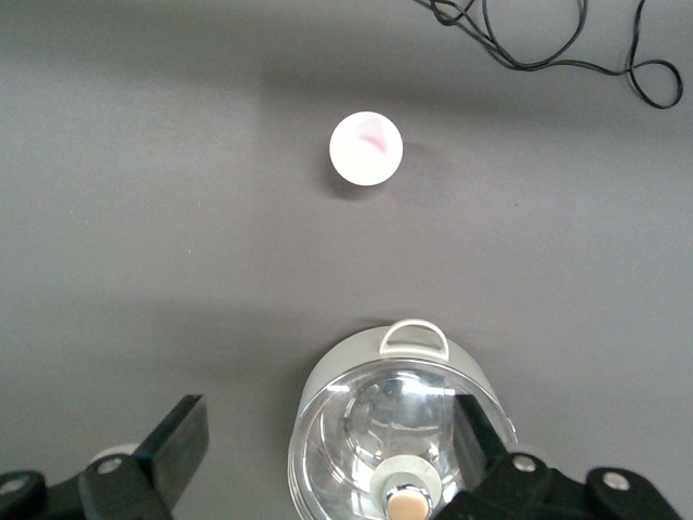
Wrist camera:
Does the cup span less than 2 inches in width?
Nope.

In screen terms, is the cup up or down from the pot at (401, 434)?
Up.

